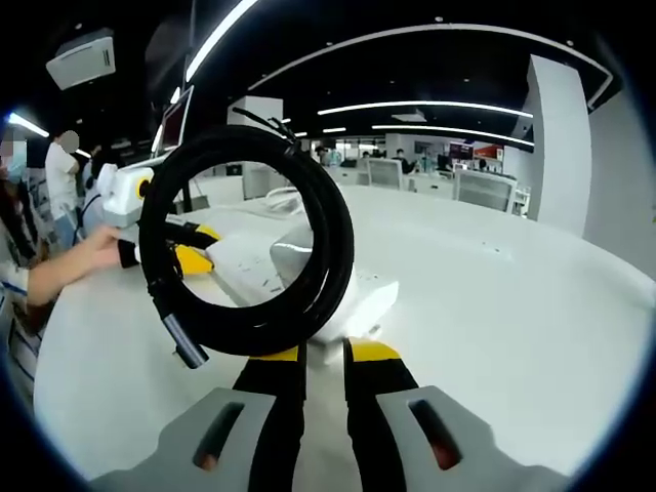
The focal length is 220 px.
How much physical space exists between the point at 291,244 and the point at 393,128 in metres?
5.55

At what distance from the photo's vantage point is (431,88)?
9.898 ft

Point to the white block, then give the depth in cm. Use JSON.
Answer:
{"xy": [292, 251], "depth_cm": 11.2}

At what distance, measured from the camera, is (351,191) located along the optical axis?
82.5 centimetres

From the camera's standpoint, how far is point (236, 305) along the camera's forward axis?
17.9 centimetres

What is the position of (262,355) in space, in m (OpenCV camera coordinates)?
(-0.027, 0.046, 0.080)

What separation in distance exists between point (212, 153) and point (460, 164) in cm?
535.2

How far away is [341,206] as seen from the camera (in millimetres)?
90

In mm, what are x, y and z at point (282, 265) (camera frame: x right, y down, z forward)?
(-24, 11, 117)

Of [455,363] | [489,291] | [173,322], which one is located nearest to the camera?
[173,322]

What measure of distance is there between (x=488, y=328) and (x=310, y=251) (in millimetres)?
165

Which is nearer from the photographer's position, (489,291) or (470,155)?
(489,291)

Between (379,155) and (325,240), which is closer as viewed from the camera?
(325,240)

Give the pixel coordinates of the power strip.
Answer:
(359,297)

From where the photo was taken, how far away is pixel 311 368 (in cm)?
12.3

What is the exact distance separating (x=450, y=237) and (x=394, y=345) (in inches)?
11.12

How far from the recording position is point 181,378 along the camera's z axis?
9.7 cm

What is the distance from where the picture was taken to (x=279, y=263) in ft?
0.39

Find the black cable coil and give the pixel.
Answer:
(333, 236)

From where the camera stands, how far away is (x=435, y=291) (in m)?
0.20
